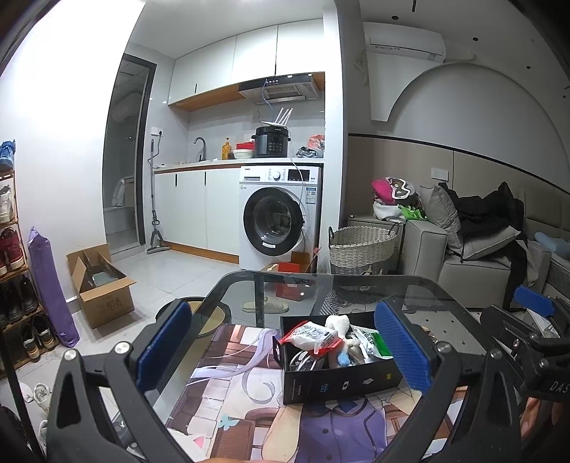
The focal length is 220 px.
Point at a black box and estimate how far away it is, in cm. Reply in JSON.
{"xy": [342, 383], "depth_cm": 22.1}
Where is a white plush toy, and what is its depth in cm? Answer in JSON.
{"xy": [337, 323], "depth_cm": 29.4}
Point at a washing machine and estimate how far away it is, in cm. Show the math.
Pixel: (280, 217)
Edge pixels: (241, 217), (319, 217)
Apparent size = 319 - 241 = 78 px
Actual size: about 56.9 cm
Distance = focal length * actual size / apparent size = 220 * 56.9 / 78 = 160.5 cm
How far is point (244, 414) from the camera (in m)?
0.20
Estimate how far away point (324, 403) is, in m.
0.23
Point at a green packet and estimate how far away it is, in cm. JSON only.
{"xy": [376, 344], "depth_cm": 26.5}
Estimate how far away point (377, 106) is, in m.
1.55
